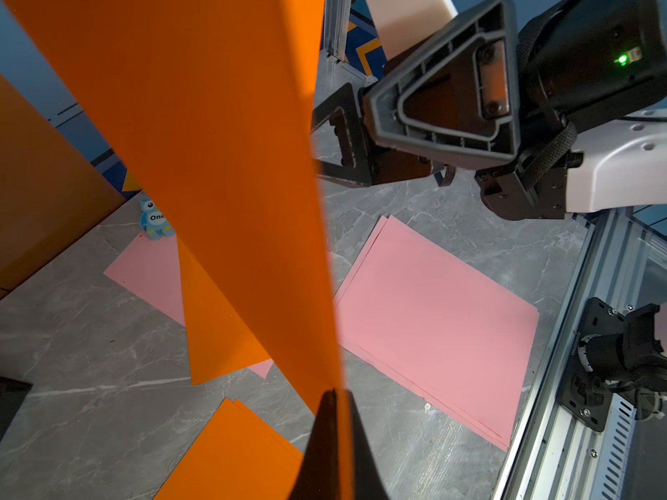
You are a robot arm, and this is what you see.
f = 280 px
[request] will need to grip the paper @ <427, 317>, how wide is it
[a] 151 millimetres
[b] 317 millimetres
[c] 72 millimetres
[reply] b
